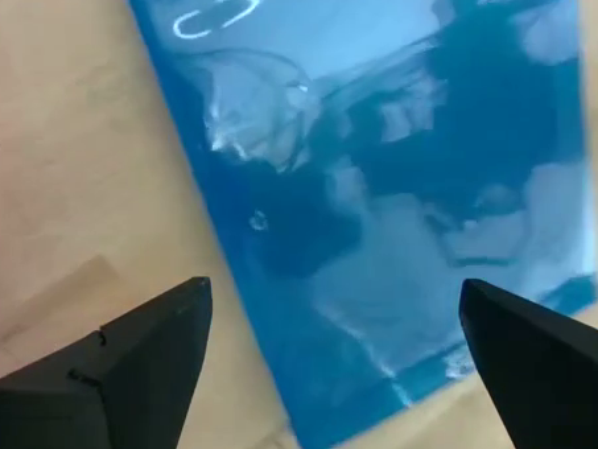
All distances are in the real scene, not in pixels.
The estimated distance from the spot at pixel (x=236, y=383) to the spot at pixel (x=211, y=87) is 0.10 m.
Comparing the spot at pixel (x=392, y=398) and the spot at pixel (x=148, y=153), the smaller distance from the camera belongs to the spot at pixel (x=148, y=153).
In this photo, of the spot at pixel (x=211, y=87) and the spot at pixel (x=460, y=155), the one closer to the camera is the spot at pixel (x=211, y=87).
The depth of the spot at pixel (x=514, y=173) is 0.16 m.
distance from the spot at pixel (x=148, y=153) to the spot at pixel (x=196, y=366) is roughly 0.06 m
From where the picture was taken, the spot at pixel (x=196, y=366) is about 0.09 m away.
